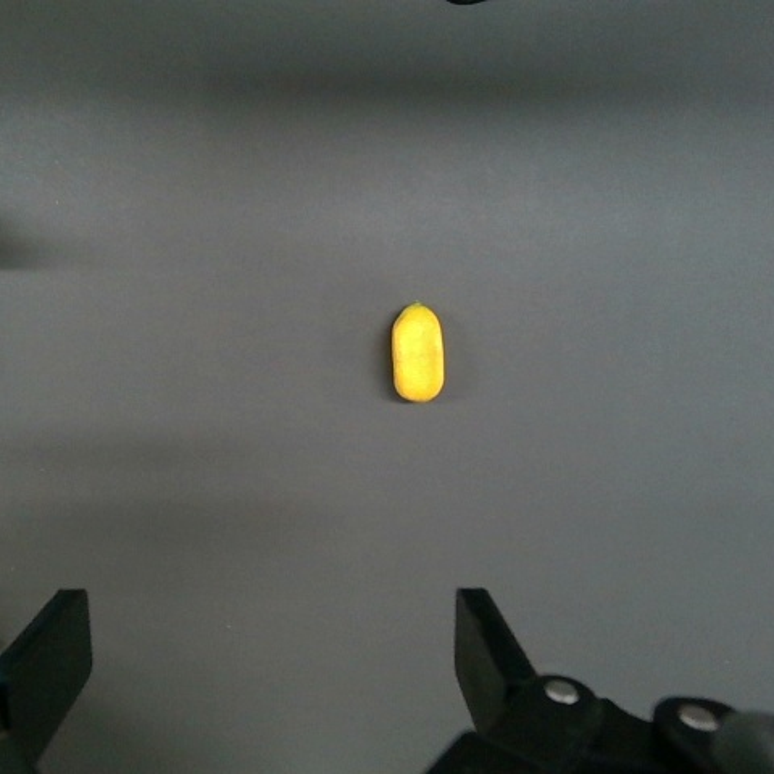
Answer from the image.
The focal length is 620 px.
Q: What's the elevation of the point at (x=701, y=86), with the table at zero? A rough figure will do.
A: 0 in
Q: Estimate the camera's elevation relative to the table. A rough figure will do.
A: 23 in
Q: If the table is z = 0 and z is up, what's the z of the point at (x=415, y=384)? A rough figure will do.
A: 2 in
